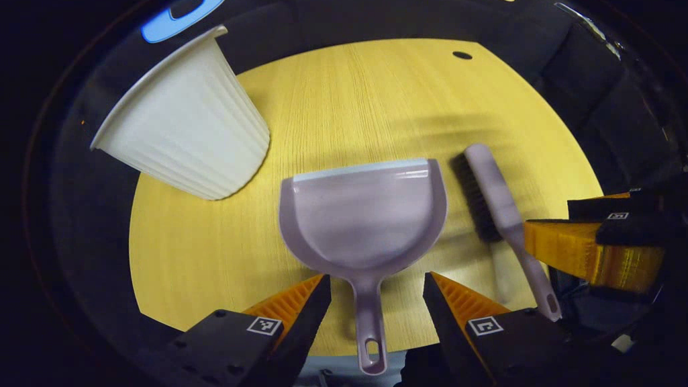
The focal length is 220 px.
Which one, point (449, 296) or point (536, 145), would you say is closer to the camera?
point (449, 296)

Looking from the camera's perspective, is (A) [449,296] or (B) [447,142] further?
(B) [447,142]

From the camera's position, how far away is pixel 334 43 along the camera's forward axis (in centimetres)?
45.1

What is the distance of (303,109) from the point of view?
0.355m

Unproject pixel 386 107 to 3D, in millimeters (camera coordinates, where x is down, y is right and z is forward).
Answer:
(-159, 65, 319)

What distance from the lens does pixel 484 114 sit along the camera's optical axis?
0.924 feet

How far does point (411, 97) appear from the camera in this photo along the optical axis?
0.320 meters

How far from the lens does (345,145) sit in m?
0.302

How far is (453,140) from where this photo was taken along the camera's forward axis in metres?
0.273

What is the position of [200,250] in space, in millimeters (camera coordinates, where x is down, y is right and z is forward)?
(100, -241, 284)

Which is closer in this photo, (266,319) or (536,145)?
(266,319)

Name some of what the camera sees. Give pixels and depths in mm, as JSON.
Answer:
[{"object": "yellow table", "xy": [374, 99], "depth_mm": 331}]

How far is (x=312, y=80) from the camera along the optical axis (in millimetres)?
388

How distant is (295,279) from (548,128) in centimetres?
51.3

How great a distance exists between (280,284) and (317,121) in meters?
0.279

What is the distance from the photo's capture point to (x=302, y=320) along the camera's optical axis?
0.324 feet

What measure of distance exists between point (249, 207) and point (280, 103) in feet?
0.775

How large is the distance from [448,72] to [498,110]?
143 millimetres
